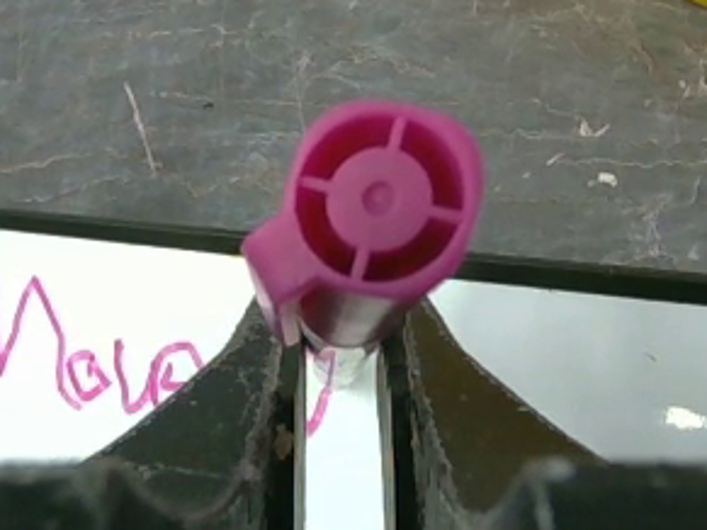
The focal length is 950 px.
**From the camera, how far is the spot at (584, 207)?**
14.3 inches.

**Of the two, the spot at (251, 470) and the spot at (664, 441), which one is farther back?**
The spot at (664, 441).

**What's the distance to the spot at (564, 387) from the camera position?**
7.7 inches.

**How far from the spot at (453, 88) is the spot at (251, 470)?**
13.7 inches.

**Of the spot at (453, 88) and the spot at (457, 358), which one is farther from the camera?**
The spot at (453, 88).

**depth of the spot at (557, 358)**
7.7 inches.

**How distant is the spot at (457, 358) from the spot at (557, 358)?**
3.4 inches.

